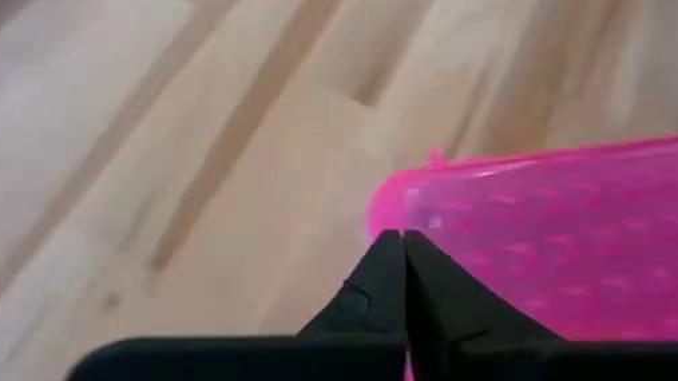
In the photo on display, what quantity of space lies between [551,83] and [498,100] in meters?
0.040

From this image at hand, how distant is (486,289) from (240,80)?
0.165m

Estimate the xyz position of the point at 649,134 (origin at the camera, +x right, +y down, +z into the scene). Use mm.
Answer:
(185, -33, 244)

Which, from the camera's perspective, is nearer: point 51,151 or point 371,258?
point 371,258

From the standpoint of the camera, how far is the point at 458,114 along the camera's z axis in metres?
0.221

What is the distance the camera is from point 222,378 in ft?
0.117

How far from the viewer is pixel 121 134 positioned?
18.6 centimetres

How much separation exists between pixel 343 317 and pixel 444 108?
17.7cm

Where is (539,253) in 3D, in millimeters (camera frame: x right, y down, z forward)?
(78, 24, 162)

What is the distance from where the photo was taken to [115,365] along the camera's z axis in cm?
3.6

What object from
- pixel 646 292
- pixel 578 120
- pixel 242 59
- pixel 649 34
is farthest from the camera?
pixel 649 34

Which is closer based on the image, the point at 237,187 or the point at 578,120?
the point at 237,187

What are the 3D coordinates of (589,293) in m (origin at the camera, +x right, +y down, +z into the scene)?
(0.097, 0.040, 0.162)

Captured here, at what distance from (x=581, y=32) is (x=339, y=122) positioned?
0.172m

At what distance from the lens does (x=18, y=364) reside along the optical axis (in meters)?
0.157

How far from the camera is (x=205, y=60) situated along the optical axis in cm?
20.4

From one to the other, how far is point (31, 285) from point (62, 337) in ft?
0.073

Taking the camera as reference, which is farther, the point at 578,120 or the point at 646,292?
the point at 578,120

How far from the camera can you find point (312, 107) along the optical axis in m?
0.208

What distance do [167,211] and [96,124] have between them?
4.8 cm

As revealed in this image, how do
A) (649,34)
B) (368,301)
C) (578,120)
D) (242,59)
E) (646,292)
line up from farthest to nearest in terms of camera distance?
(649,34) → (578,120) → (242,59) → (646,292) → (368,301)

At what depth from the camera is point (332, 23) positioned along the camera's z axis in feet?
0.734

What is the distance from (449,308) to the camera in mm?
66
